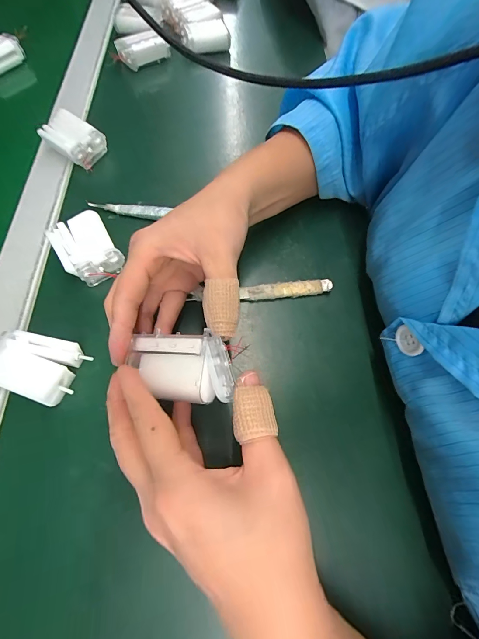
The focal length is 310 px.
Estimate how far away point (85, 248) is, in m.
0.249
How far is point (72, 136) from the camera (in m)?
0.298
